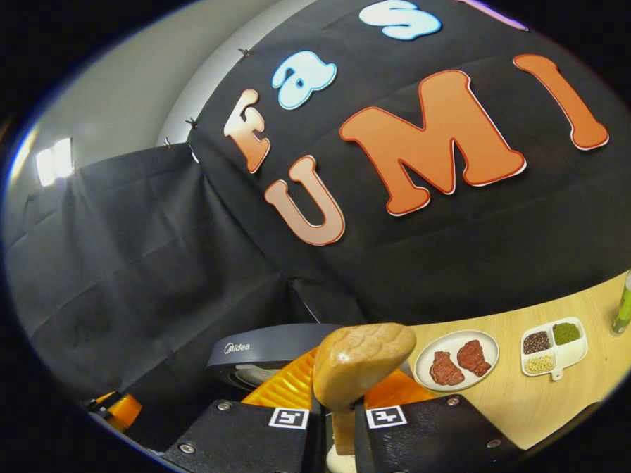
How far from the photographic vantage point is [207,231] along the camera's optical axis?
0.948m

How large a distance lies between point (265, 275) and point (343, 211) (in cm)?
51.9

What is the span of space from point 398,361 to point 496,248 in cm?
53.7

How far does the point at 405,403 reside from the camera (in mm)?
67

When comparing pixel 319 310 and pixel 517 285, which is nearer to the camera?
pixel 517 285

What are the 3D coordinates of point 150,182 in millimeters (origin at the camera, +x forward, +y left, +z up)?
(861, 813, 305)

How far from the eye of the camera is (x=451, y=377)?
13.32 inches

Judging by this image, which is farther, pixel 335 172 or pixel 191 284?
pixel 191 284

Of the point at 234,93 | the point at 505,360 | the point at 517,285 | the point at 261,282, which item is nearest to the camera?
the point at 505,360

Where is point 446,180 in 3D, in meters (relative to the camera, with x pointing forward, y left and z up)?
(0.434, -0.292, 0.147)

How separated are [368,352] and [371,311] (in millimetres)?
766

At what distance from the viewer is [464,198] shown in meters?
0.428

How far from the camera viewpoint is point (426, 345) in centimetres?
51.6

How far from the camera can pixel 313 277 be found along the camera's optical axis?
33.61 inches

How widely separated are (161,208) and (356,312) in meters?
0.990

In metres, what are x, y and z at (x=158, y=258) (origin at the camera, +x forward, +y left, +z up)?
(0.774, 0.654, -0.094)

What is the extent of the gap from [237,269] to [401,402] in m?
0.954

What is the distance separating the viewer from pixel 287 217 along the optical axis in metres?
0.795

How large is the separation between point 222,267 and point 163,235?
1.038 ft

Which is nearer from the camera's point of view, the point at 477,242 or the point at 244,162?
the point at 477,242

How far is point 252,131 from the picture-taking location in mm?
714

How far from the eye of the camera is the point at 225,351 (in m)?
0.161

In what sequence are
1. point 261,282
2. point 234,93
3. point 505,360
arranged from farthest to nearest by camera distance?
point 261,282 > point 234,93 > point 505,360
